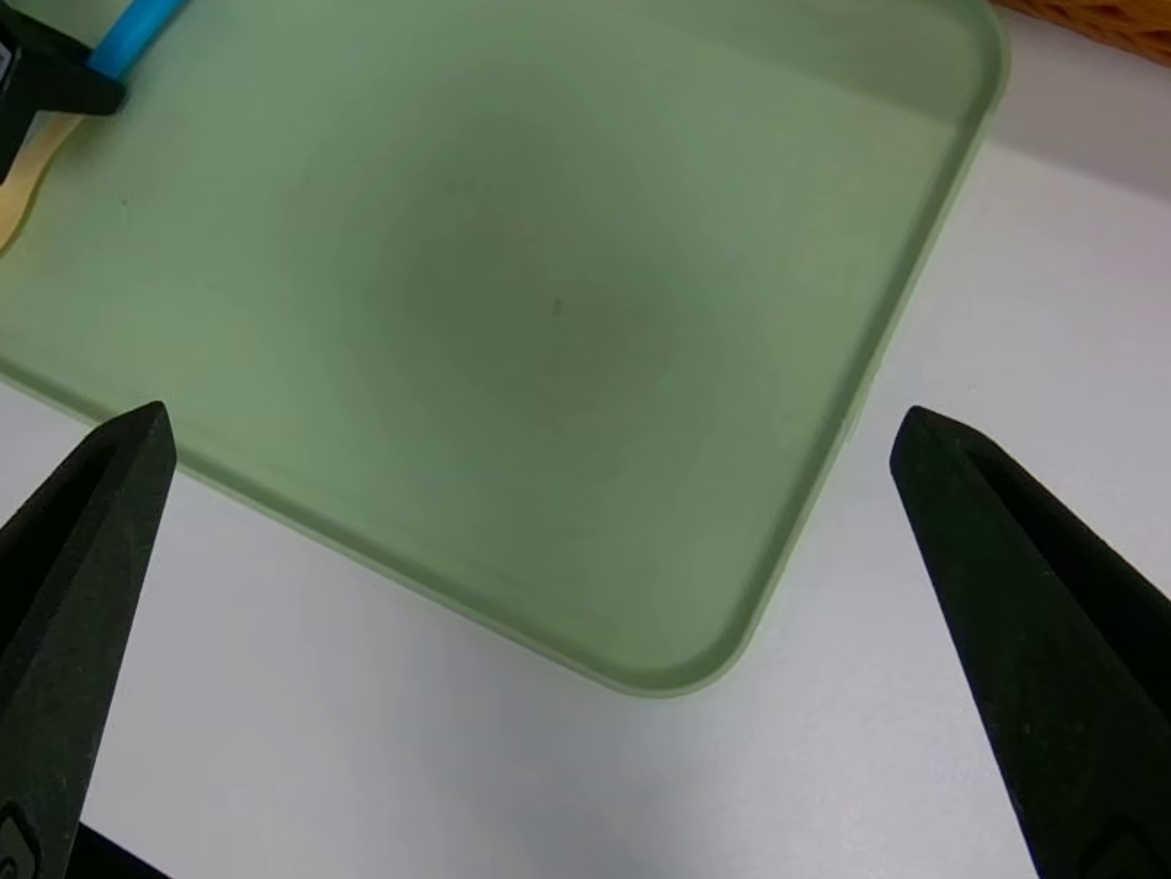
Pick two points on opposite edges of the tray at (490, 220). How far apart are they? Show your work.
True size ≈ 30.5 cm
Edge pixels: (162, 42), (869, 373)
Apparent size = √((869 - 162)² + (373 - 42)²) = 781 px
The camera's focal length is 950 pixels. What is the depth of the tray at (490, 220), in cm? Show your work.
Distance = focal length · true size / apparent size = 950 · 30.5 / 781 = 37.1 cm
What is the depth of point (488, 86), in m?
0.358
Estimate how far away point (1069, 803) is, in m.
0.079
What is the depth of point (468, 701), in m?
0.340
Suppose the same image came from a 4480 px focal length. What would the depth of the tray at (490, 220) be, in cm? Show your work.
Distance = focal length · true size / apparent size = 4480 · 30.5 / 781 = 175.0 cm
